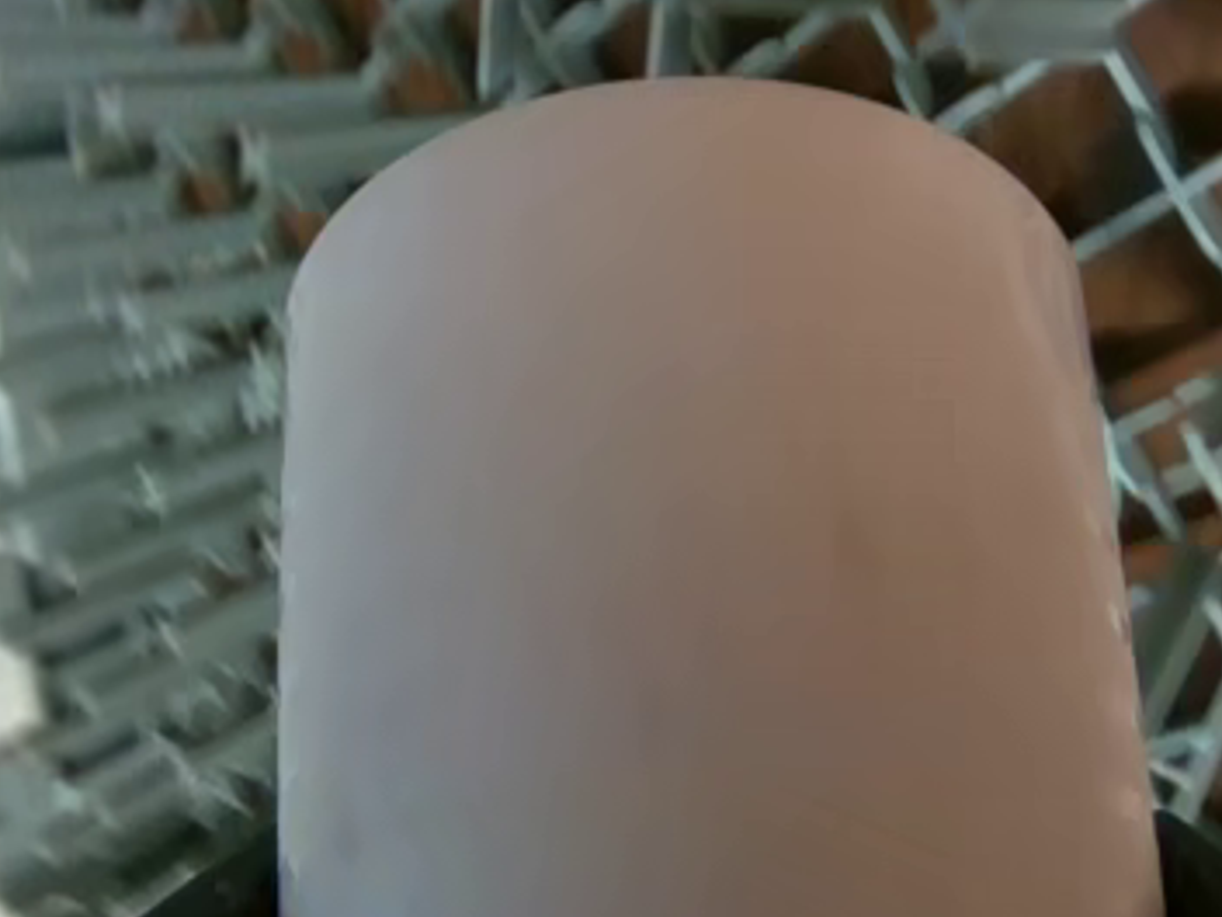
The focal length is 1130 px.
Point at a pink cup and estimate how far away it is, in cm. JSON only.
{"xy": [713, 578], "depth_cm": 6.8}
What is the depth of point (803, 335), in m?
0.071
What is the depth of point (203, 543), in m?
0.463
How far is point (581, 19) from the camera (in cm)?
27.6
